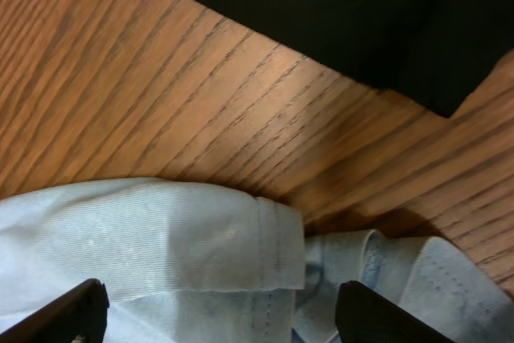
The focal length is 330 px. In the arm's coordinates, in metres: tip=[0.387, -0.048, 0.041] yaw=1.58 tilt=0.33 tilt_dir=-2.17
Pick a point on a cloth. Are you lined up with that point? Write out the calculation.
Cloth: at (420, 48)
Going straight down, the gripper lands at: (237, 263)
Gap right in the image ≈ 0.054 m
Gap up in the image ≈ 0.073 m
Image right, in the arm's axes = (cos(yaw), sin(yaw)) = (cos(1.58), sin(1.58)) = (-0.009, 1.000)
Image up, in the arm's axes = (-sin(yaw), cos(yaw)) = (-1.000, -0.009)
Move = gap right × image right + gap up × image up = 0.054 × (-0.009, 1.000) + 0.073 × (-1.000, -0.009) = (-0.073, 0.053) m
New position = tip + move = (0.387, -0.048) + (-0.073, 0.053) = (0.314, 0.005) m
Distance to move = √((-0.073)² + 0.053²) = 0.090 m
Lined up (within 0.02 m)? 0.090 ≥ 0.02, so no
